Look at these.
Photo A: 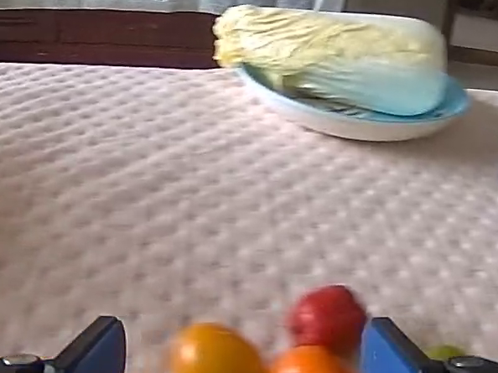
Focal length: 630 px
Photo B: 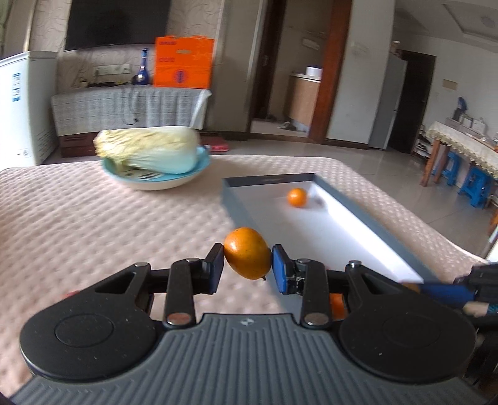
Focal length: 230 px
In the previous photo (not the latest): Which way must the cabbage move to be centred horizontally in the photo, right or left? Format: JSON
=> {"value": "left"}
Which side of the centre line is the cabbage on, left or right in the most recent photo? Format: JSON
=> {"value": "left"}
